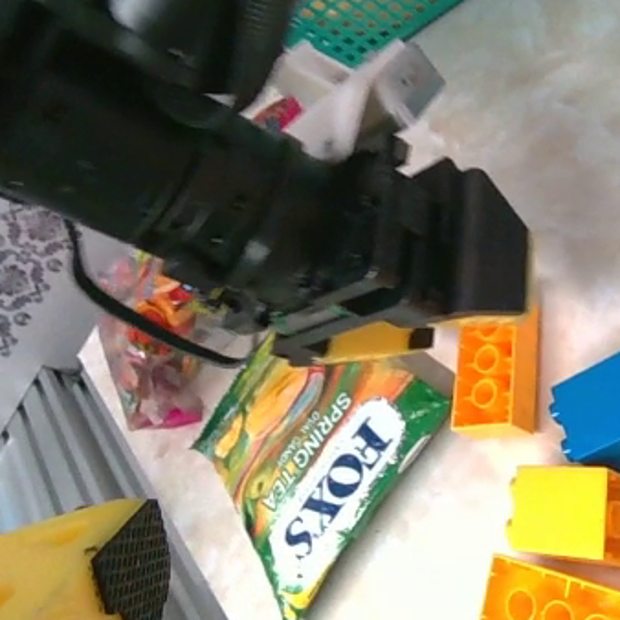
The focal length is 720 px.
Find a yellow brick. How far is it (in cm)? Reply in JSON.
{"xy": [573, 512], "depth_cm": 26.0}
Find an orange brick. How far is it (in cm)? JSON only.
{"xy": [554, 613], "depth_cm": 26.1}
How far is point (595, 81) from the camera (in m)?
0.382
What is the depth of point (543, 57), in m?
0.417
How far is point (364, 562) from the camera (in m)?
0.353
